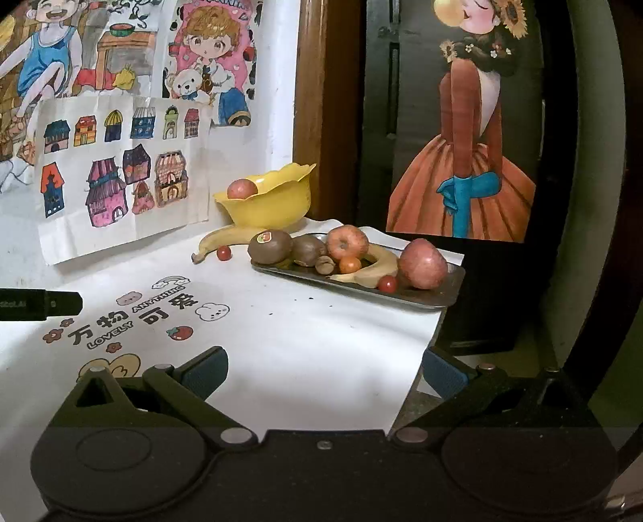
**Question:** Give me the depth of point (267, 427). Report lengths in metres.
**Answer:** Roughly 0.200 metres.

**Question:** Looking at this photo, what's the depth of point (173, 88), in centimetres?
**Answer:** About 43.2 centimetres.

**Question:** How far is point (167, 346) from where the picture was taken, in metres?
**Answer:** Around 0.270 metres.

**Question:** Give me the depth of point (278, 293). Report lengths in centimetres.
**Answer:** 38.7 centimetres or so.

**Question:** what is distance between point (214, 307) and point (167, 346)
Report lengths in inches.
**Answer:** Just about 3.4 inches.

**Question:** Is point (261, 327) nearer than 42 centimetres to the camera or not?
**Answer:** yes

